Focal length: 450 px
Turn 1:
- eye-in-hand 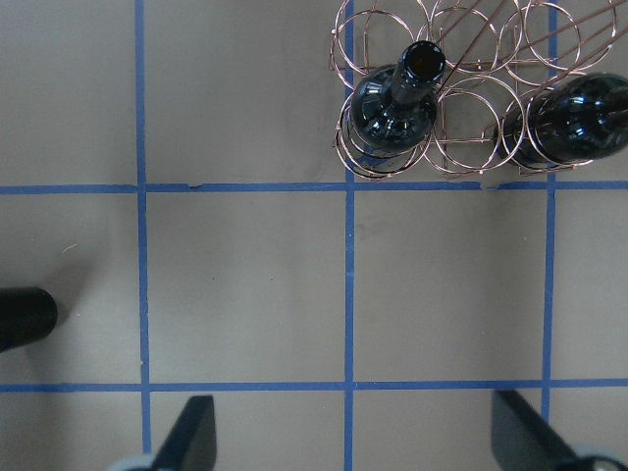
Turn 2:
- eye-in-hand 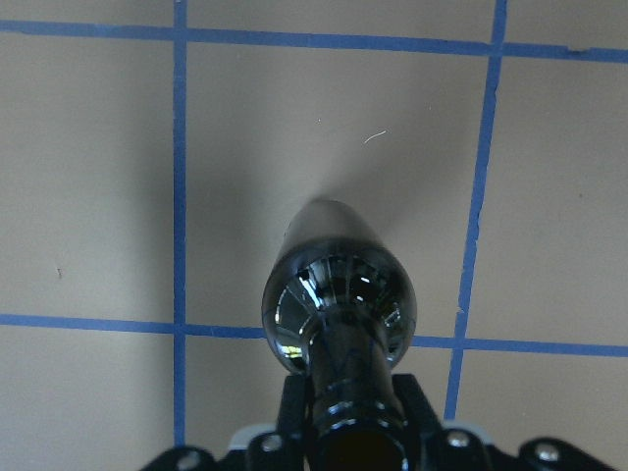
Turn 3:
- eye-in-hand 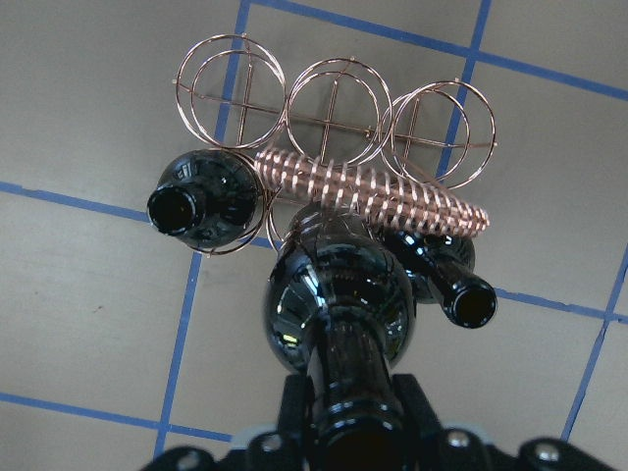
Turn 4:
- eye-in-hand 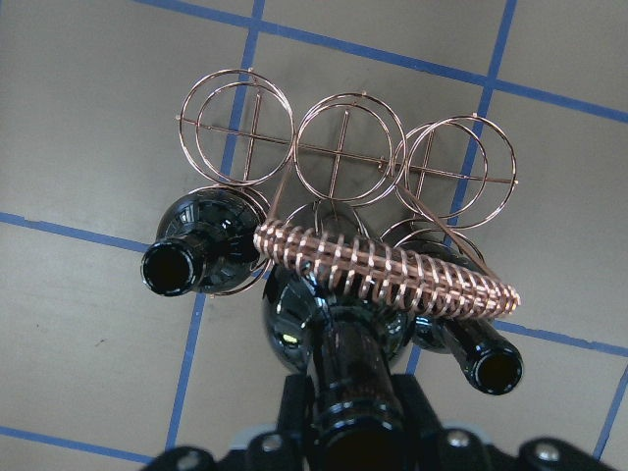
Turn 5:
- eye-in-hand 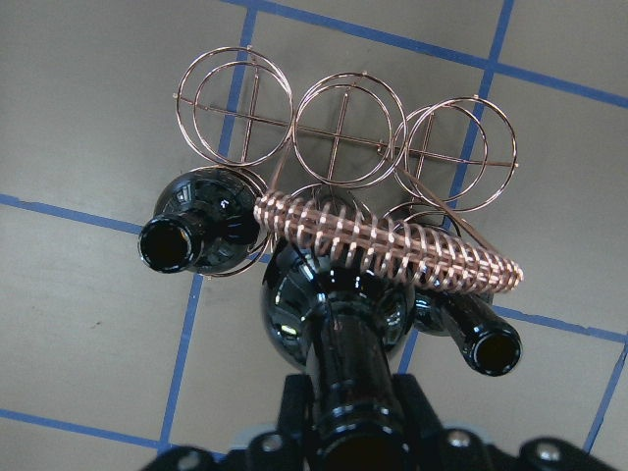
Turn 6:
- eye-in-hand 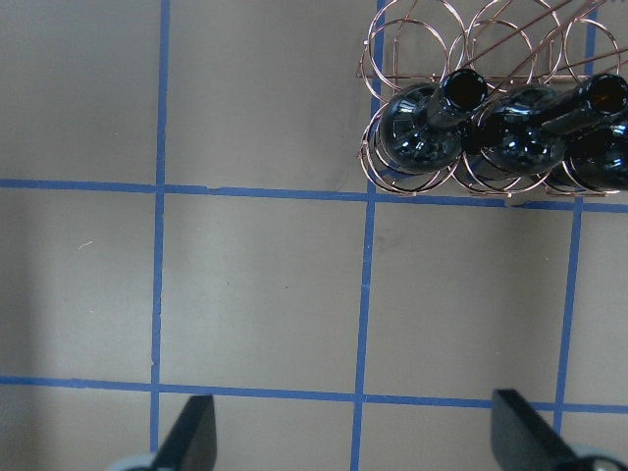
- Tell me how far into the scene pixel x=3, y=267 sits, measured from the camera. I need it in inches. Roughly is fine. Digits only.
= 21
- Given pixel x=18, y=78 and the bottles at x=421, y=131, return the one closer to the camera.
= bottles at x=421, y=131
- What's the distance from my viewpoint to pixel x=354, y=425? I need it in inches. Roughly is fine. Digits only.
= 21
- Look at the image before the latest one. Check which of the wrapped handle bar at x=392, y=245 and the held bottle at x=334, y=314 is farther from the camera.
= held bottle
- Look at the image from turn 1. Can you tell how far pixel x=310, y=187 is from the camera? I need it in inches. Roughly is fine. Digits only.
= 21
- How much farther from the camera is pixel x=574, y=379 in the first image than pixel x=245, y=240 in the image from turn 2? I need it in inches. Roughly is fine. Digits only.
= 7
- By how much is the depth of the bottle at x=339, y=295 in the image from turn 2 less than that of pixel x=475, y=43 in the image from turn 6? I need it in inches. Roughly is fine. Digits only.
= 13
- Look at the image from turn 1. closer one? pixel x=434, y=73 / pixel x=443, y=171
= pixel x=434, y=73
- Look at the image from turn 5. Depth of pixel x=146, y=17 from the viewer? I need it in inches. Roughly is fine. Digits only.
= 17
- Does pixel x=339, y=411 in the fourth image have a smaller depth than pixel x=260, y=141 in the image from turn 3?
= yes
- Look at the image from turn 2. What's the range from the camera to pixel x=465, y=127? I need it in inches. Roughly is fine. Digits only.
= 14
